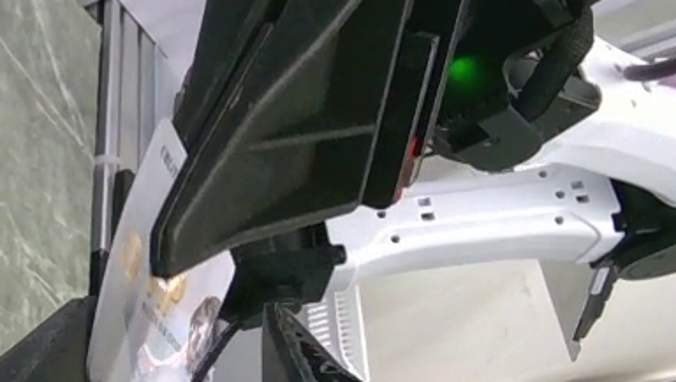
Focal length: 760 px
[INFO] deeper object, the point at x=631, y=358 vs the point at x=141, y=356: The point at x=631, y=358.
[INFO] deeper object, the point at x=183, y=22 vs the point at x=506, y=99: The point at x=183, y=22.
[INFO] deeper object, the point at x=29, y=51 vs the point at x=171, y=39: The point at x=171, y=39.
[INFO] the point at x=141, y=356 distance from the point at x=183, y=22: 59.6 cm.
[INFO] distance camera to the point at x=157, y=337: 16.9 cm.
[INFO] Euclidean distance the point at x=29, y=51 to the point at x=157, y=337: 40.6 cm.
